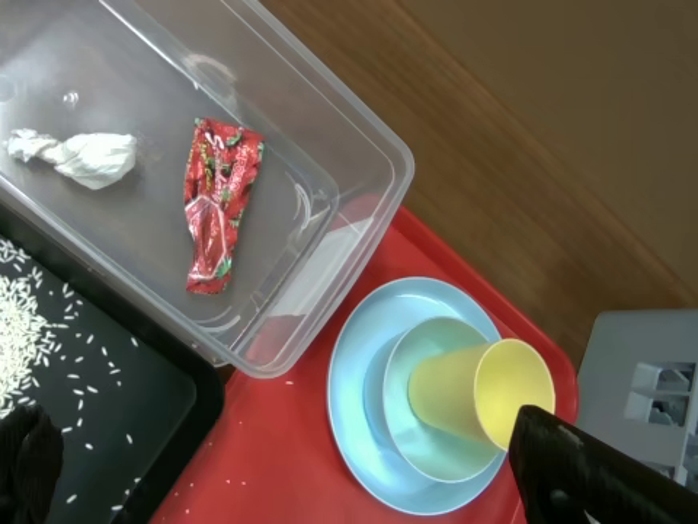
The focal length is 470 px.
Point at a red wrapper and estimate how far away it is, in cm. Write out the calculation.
Pixel: (224, 157)
Endpoints: (184, 202), (241, 214)
Size in the image = √((241 - 184)² + (214 - 202)²) = 58 px
True size ≈ 4.2 cm
Distance from the camera = focal length × true size / size in the image = 470 × 4.2 / 58 = 34.0 cm
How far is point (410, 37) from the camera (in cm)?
48.7
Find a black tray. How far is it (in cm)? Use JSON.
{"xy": [163, 406], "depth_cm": 31.9}
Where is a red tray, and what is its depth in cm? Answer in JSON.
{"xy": [266, 473], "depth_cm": 33.6}
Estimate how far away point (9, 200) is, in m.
0.286
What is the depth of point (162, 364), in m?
0.324
